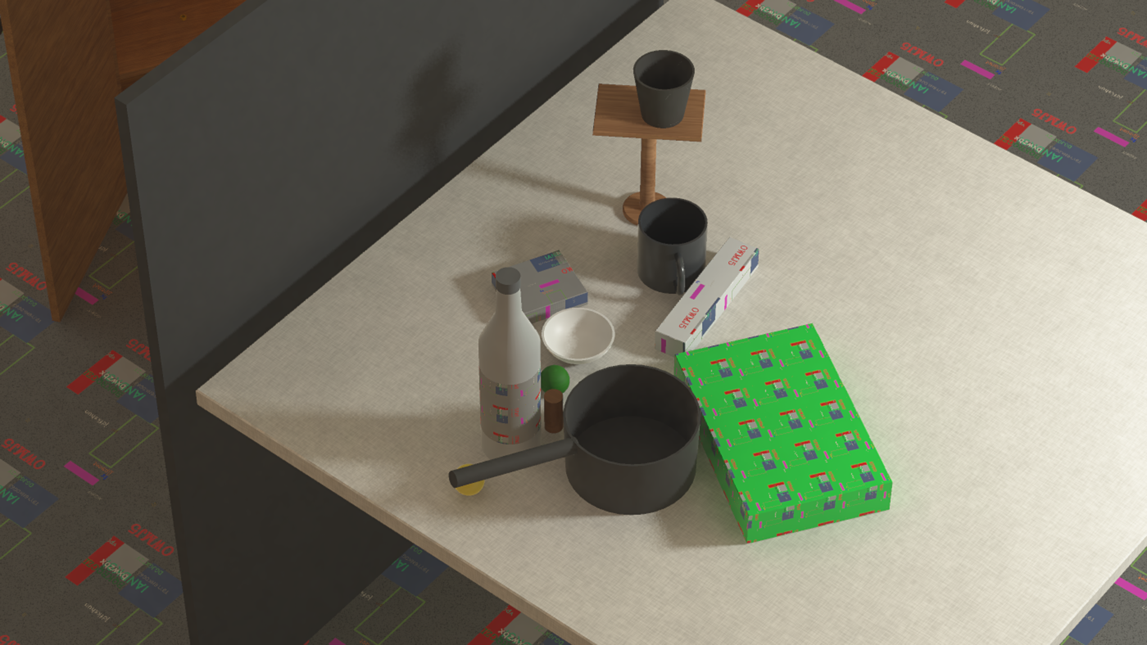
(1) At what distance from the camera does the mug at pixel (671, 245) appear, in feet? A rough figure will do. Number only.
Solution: 13
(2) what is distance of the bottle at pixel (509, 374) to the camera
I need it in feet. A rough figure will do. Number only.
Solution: 13
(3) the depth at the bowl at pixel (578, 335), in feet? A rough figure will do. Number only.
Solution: 13
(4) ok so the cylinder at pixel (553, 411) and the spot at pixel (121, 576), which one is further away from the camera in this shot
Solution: spot at pixel (121, 576)
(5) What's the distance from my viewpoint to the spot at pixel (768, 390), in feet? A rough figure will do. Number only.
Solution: 13
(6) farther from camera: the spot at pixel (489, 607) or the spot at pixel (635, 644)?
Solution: spot at pixel (489, 607)
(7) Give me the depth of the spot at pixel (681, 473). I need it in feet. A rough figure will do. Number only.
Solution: 13
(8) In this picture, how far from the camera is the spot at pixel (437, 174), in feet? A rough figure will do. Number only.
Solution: 14
